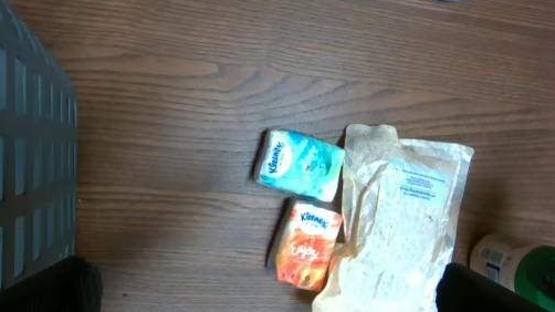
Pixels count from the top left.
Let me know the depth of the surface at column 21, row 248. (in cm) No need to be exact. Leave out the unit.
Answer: 17
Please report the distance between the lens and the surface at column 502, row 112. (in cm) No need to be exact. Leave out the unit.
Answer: 41
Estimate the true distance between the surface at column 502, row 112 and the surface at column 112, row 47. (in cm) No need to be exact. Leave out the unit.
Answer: 42
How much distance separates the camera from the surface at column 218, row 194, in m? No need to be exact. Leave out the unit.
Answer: 0.34
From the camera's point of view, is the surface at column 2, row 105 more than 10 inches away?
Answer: No.
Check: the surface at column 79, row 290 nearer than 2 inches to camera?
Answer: No.
